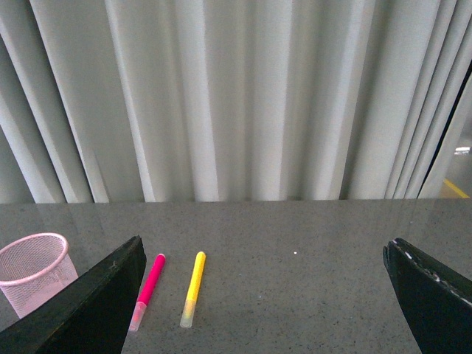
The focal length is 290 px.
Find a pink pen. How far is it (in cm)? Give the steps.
Pixel: (143, 300)
Opposite edges: (131, 330), (162, 254)
Apparent size = √((162 - 131)² + (330 - 254)²) = 82 px
Actual size ≈ 12.9 cm
Depth = focal length · actual size / apparent size = 290 · 12.9 / 82 = 45.6 cm
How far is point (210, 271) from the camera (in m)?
0.47
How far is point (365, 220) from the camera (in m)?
0.59
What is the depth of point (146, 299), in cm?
41.9
